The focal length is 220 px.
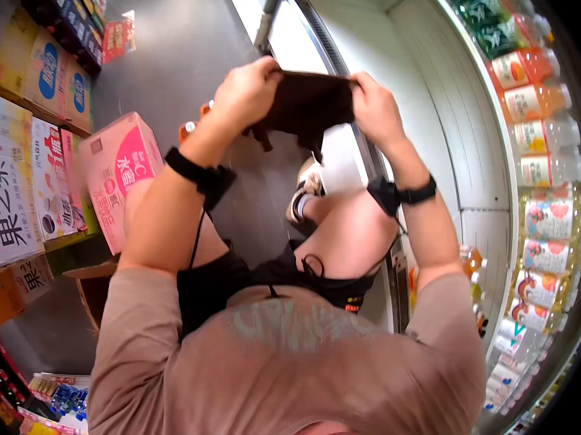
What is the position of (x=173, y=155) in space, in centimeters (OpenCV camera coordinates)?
(-14.6, -7.7, 24.3)

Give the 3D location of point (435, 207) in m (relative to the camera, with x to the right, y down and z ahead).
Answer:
(0.222, -0.013, 0.288)

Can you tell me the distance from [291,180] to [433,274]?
688mm

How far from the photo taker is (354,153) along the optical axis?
568 millimetres

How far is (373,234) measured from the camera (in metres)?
0.436

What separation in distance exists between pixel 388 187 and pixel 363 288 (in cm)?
27.2

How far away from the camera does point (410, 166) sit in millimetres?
275

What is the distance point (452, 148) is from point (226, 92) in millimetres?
901

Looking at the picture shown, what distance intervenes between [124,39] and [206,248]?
1.171 m

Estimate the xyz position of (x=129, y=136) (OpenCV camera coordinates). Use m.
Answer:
(-0.485, -0.247, 0.518)

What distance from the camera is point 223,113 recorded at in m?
0.237

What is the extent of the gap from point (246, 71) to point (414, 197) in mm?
294

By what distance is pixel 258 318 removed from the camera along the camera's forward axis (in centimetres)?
28.1

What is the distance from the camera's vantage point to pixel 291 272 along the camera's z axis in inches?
19.88

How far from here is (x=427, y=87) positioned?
66.1 centimetres

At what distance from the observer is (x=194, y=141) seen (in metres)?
0.240

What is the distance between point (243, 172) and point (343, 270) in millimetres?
595

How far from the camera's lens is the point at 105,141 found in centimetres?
49.1
